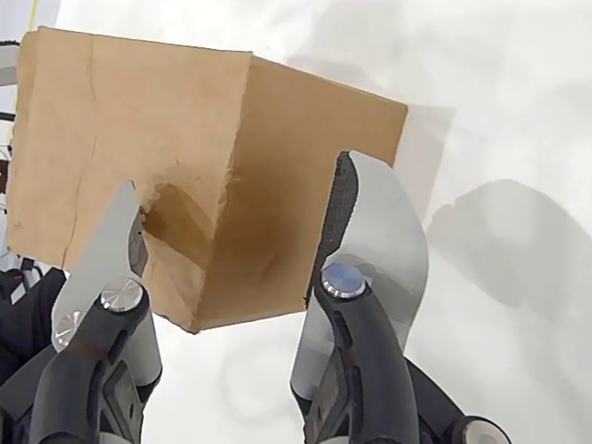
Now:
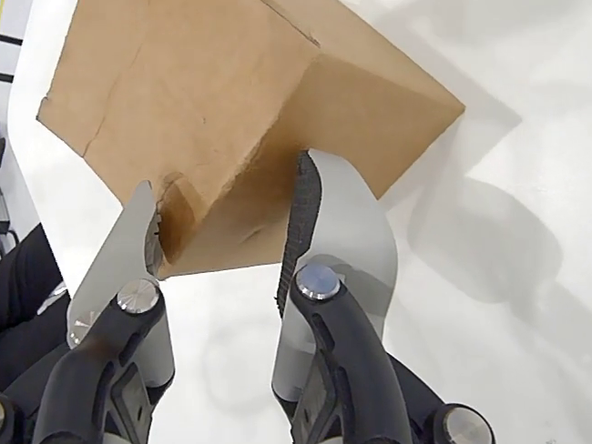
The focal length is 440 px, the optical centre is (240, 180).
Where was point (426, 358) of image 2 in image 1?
hidden
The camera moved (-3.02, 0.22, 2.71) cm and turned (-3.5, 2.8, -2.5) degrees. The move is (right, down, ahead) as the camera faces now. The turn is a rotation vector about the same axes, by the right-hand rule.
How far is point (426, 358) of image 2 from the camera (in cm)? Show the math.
In image 1: hidden, so can't triangulate
Depth: about 14.6 cm
